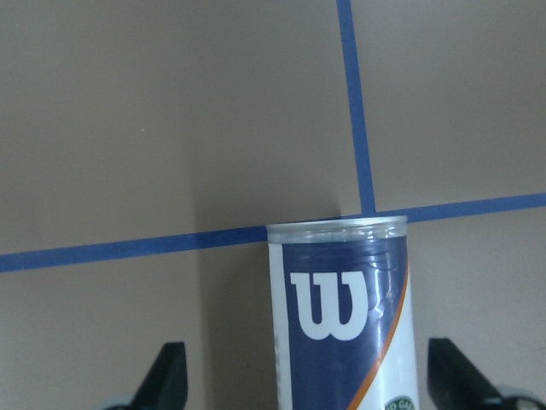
From where the picture was taken, pixel x=454, y=142 is about 27.4 cm away.
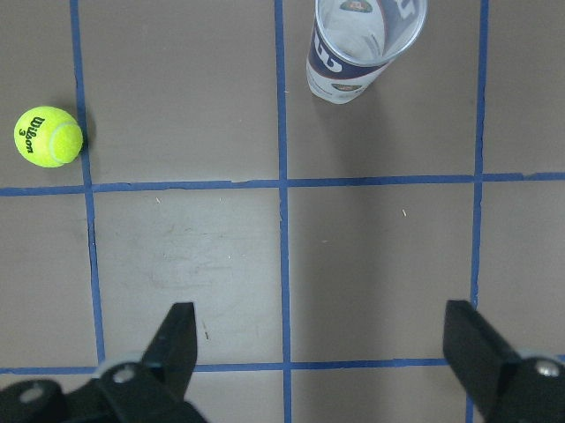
From where the picture was taken, pixel x=222, y=296 is about 52.5 cm away.
